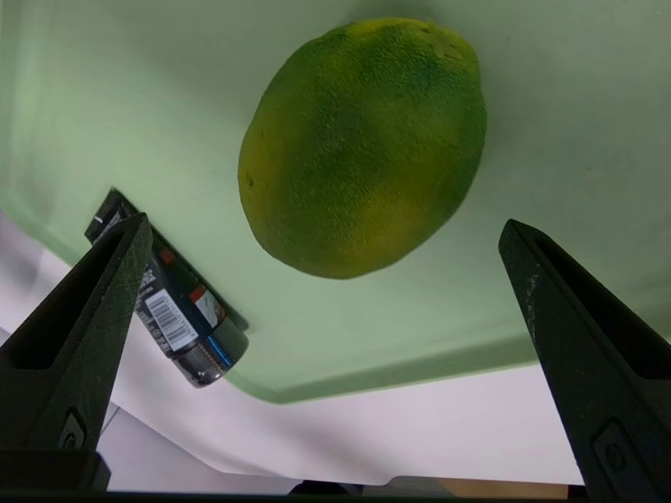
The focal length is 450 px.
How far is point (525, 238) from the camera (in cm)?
10.7
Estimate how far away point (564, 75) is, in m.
0.125
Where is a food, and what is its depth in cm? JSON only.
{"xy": [363, 144], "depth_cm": 10.1}
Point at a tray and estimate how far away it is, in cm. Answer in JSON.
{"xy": [131, 79], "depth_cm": 19.7}
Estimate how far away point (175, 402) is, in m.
0.554
